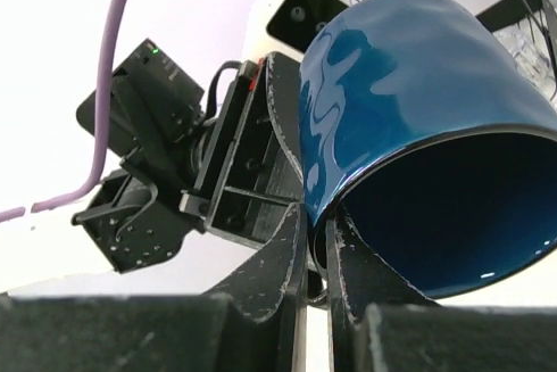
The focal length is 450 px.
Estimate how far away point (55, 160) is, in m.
0.69
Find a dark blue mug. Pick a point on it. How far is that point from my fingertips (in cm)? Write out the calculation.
Where the fingertips would meet: pixel (319, 213), depth: about 14.9 cm
Dark blue mug: pixel (460, 176), depth: about 17.6 cm
Forward = object depth - fingertip depth = 17.6 - 14.9 = 2.7 cm
Right of the fingertips: about 5.5 cm
Down from the fingertips: about -1.1 cm
Distance = sqrt(forward^2 + right^2 + down^2) = sqrt(2.7^2 + 5.5^2 + (-1.1)^2) = 6.2 cm
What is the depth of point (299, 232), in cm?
11.4
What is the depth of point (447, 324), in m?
0.03
